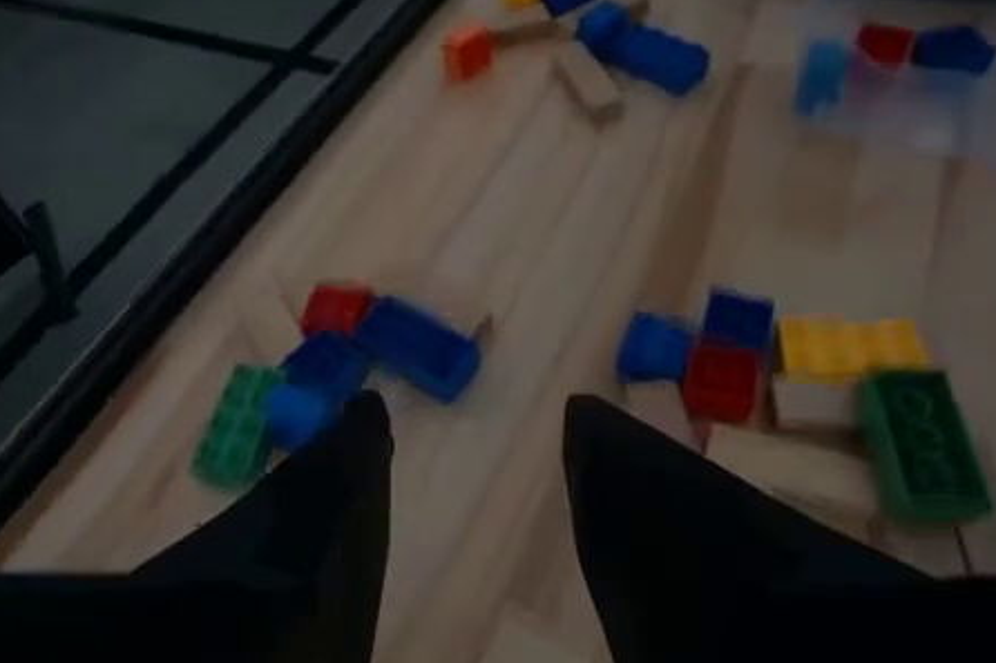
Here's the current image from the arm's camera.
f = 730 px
Interpolating halfway from the small blue brick near <655, 344> toward the green brick near <923, 456>, is the new point to the right or left of where you started?
Right

If I'm facing the camera, should I look to my left or right of the green brick near <923, 456> to find the small blue brick near <655, 344>?
Right

With y growing downward, would a filter keeping objects whose y is smaller than the y of the small blue brick near <655, 344> keep the green brick near <923, 456>?
No

